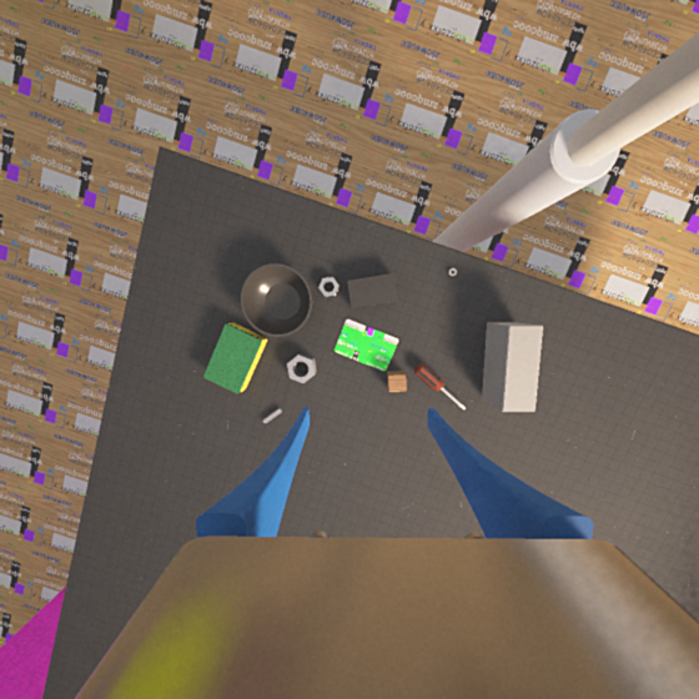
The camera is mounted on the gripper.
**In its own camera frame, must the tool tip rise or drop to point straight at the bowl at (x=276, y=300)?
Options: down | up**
up

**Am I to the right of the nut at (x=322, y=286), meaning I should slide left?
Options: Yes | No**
Yes

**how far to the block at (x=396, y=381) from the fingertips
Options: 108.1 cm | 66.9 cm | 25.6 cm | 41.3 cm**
25.6 cm

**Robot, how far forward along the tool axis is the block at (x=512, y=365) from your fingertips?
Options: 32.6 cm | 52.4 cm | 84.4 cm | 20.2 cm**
20.2 cm

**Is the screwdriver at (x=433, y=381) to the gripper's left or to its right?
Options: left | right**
right

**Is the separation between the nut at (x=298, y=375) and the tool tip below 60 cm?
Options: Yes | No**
Yes

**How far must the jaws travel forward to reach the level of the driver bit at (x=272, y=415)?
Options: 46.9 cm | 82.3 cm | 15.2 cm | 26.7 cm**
26.7 cm

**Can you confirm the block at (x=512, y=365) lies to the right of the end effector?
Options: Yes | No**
Yes

